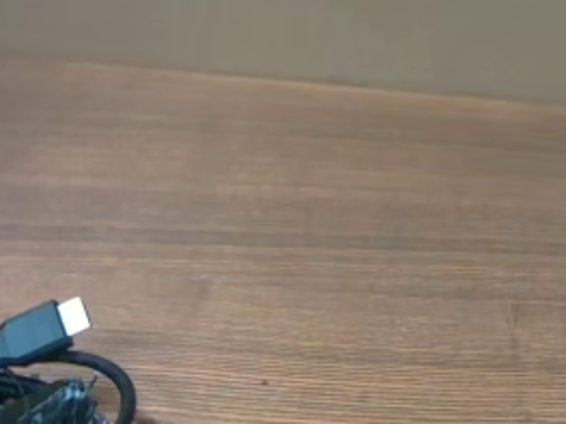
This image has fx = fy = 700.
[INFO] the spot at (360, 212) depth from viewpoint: 449 mm
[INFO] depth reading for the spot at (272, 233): 433 mm
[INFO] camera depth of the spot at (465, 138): 538 mm
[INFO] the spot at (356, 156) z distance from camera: 513 mm
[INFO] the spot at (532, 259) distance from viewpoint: 404 mm
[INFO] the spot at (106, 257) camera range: 415 mm
